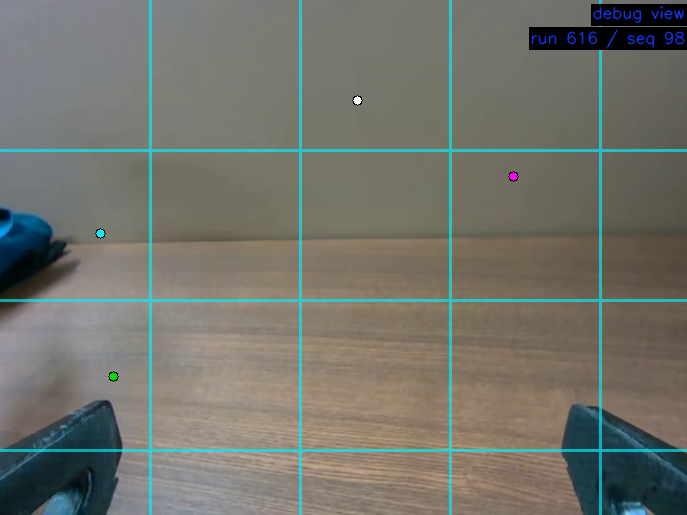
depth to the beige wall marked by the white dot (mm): 558
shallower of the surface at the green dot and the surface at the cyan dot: surface at the green dot
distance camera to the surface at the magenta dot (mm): 564
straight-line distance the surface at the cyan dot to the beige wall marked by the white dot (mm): 466
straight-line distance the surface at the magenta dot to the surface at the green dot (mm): 487
